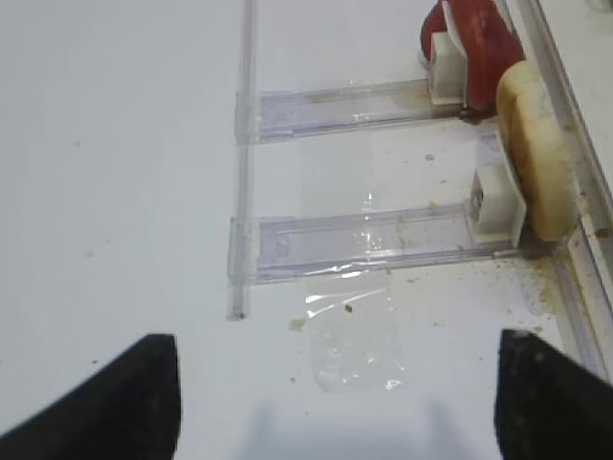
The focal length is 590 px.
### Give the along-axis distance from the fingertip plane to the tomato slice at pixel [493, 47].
240 millimeters

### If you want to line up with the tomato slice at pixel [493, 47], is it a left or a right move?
right

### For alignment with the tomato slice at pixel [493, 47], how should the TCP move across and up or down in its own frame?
right 89 millimeters; up 46 millimeters

